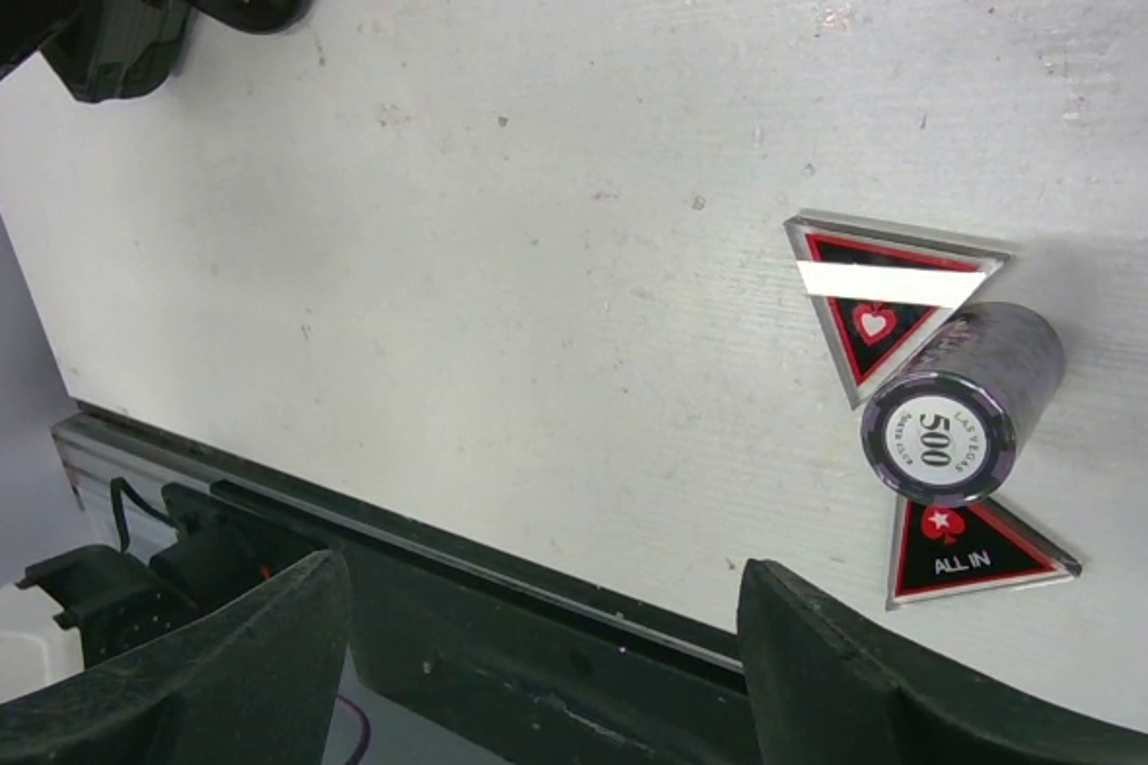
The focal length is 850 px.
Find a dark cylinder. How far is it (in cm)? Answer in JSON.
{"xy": [950, 419], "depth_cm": 22.1}
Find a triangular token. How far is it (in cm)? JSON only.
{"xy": [968, 549], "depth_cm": 29.8}
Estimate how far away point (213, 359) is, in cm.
56.9
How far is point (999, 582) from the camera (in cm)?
29.7
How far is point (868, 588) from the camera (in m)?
0.338
